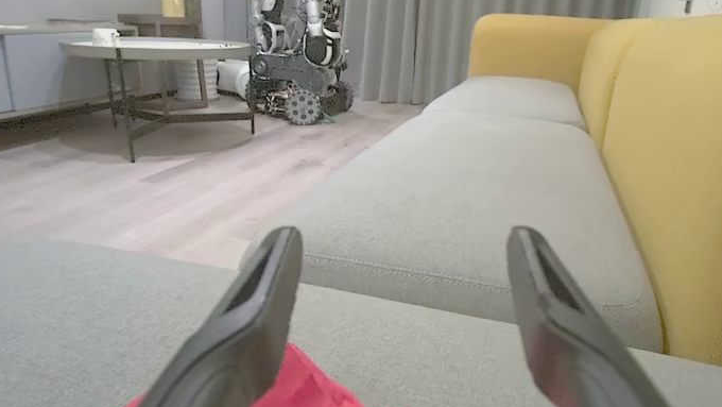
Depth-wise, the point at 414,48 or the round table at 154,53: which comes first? round table at 154,53
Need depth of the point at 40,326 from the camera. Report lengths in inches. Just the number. 17.7
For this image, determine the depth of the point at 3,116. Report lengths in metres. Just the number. 2.235
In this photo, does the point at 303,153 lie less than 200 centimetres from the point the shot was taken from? Nope
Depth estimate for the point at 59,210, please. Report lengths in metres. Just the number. 1.691
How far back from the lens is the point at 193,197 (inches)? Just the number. 72.2
